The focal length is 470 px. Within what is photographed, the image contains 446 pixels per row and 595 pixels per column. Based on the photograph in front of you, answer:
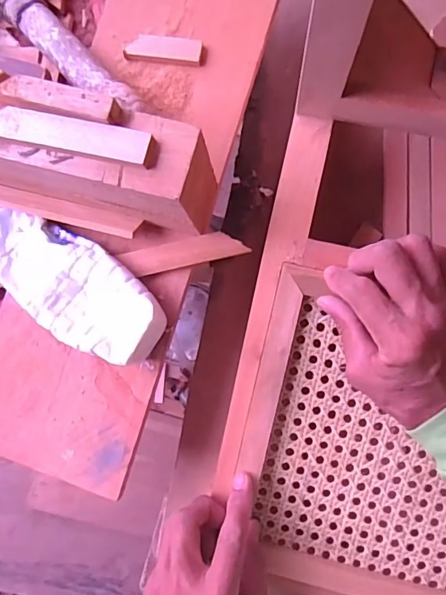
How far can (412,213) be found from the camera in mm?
460

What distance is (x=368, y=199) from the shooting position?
0.464m

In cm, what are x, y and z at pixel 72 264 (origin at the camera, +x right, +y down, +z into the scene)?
(-12.0, -2.7, 37.2)

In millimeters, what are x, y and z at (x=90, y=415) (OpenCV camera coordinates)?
(-109, 97, 383)

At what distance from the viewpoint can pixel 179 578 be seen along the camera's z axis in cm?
34.6

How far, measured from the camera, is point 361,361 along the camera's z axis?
0.345 m

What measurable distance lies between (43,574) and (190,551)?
40.01 inches

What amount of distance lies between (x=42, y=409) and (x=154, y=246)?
6.48 inches

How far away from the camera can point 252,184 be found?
47.5 cm

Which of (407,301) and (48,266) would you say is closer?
(407,301)

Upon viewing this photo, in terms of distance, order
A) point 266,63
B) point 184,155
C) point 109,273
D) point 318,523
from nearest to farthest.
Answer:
point 184,155 < point 109,273 < point 318,523 < point 266,63

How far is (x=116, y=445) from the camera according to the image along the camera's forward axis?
37.7cm

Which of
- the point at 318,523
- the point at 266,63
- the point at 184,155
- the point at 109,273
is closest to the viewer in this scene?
the point at 184,155

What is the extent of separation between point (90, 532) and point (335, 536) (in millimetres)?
935

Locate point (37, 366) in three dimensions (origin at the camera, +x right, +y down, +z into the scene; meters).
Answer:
(-0.156, 0.058, 0.393)

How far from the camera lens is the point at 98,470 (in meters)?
0.376

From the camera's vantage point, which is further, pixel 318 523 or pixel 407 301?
pixel 318 523

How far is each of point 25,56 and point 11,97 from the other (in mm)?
178

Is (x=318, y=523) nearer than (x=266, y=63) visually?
Yes

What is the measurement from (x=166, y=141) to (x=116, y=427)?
0.742 feet

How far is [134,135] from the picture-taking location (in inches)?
11.45

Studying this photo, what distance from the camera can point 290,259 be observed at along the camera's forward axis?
1.233 feet

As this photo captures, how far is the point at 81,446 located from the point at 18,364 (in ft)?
0.287
